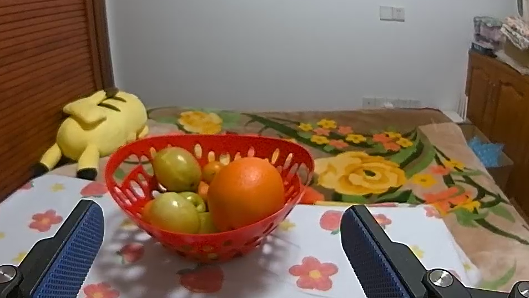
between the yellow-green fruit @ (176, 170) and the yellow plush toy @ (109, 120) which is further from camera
It would be the yellow plush toy.
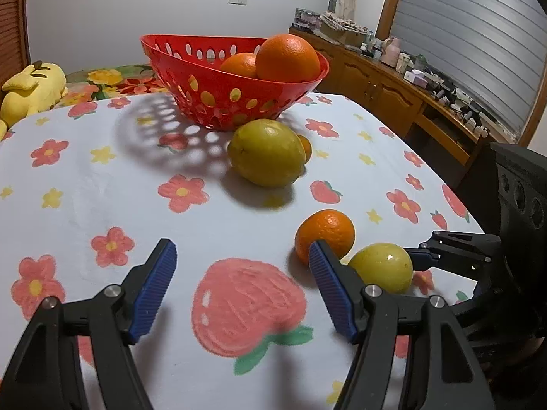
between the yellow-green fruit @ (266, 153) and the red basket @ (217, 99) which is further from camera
It would be the red basket.
